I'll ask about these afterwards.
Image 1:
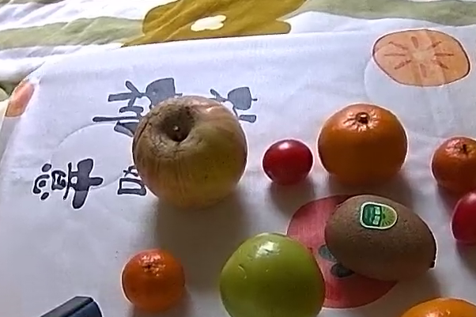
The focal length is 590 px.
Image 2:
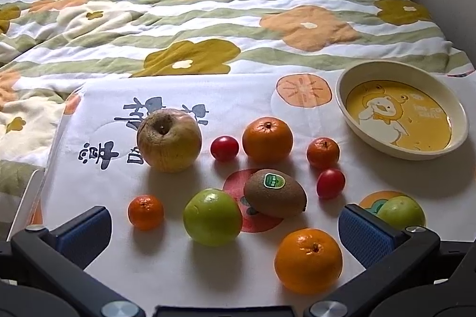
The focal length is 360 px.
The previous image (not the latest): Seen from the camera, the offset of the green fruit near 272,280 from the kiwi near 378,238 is 5.8 cm to the left, 1.8 cm down and 2.8 cm back.
